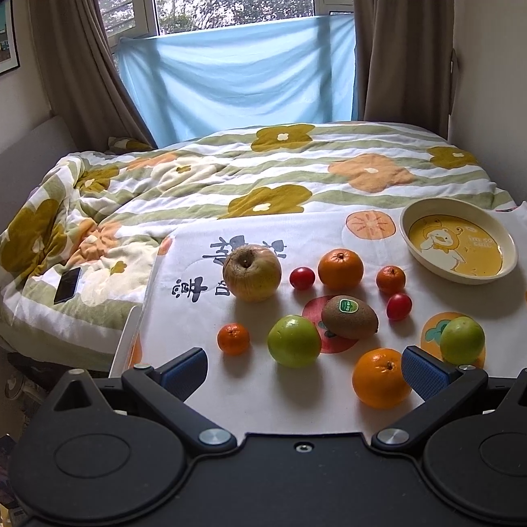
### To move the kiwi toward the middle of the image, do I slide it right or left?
left

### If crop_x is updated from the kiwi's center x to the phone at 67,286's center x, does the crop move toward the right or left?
left

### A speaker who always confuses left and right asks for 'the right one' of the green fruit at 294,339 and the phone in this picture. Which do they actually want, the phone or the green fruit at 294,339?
the phone

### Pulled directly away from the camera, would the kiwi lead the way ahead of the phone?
no

